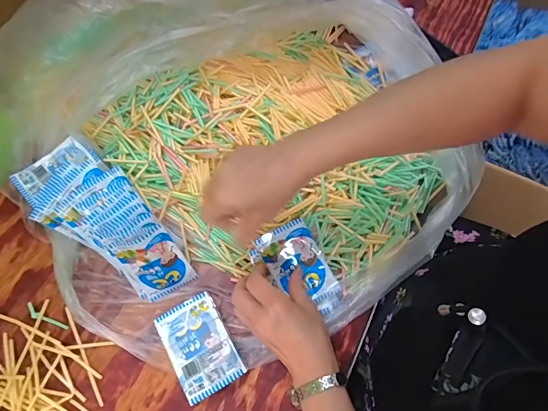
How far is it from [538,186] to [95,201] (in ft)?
2.150

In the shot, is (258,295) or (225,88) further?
(225,88)

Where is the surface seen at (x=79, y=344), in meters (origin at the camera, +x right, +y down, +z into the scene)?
(-0.233, 0.166, 0.451)

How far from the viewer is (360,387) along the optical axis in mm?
451

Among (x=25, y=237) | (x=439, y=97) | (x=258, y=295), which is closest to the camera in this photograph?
(x=439, y=97)

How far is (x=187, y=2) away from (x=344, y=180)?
272 millimetres

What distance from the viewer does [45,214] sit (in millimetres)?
469

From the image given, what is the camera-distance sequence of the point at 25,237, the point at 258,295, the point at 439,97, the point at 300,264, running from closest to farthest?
the point at 439,97 → the point at 258,295 → the point at 300,264 → the point at 25,237

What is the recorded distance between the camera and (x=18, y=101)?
0.469m

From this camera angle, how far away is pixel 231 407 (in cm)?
42.8

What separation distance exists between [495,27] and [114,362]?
3.382 ft

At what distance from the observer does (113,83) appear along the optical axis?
0.462 m

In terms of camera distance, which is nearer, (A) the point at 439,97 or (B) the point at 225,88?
(A) the point at 439,97

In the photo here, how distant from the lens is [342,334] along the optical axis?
17.87 inches

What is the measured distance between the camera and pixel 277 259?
1.525ft

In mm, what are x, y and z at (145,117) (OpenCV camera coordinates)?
(-173, -118, 506)

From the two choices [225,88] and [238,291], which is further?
[225,88]

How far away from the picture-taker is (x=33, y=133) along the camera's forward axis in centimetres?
49.8

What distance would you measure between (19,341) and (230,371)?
26.4cm

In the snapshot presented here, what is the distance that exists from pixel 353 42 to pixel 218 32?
9.39 inches

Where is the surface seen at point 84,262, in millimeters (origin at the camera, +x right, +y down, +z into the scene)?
(-245, 74, 485)

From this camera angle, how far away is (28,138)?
49.5 cm

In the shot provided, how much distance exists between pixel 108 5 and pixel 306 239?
34.2 cm
